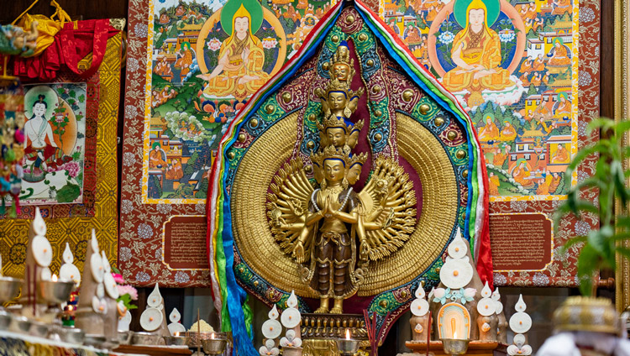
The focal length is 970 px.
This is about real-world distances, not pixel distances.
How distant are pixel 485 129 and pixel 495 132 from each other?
0.27 feet

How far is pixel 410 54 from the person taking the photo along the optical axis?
7.53 metres

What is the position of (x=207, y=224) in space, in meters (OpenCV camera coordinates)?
(-0.87, 0.38, 7.83)

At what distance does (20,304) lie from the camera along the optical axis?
202 inches

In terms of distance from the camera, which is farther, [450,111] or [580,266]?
[450,111]

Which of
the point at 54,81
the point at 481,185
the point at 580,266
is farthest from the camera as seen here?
the point at 54,81

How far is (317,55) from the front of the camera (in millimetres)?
7824

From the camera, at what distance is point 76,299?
5.55 m

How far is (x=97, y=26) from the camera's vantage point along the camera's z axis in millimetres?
8383

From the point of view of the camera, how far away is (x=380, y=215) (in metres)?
7.29

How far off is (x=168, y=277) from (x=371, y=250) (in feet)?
5.93

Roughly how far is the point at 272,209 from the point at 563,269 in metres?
2.27

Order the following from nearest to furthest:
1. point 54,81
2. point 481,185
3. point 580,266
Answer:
point 580,266
point 481,185
point 54,81

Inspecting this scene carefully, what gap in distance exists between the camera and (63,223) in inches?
324

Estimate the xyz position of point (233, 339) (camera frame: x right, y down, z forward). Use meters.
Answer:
(-0.61, 1.21, 7.27)

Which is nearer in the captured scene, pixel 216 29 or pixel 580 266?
pixel 580 266

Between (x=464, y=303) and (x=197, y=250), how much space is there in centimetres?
243

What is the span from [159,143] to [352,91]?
178cm

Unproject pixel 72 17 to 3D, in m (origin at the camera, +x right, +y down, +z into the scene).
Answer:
(-2.14, -1.42, 8.57)

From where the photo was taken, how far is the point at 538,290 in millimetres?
7559

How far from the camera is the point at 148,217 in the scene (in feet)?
26.6

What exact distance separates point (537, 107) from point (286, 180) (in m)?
2.04

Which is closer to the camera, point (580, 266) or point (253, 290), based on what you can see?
point (580, 266)
